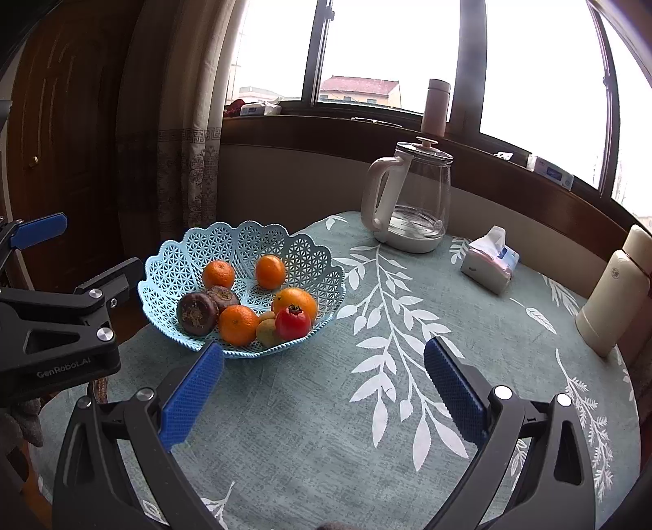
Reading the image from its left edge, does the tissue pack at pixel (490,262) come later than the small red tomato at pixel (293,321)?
yes
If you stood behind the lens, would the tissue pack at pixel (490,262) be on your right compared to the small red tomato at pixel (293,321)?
yes
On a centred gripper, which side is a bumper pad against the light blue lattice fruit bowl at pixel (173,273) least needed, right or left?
right
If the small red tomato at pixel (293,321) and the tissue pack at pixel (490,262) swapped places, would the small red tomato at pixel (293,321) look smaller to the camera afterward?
yes
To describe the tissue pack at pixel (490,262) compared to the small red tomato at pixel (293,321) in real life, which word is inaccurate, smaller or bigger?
smaller
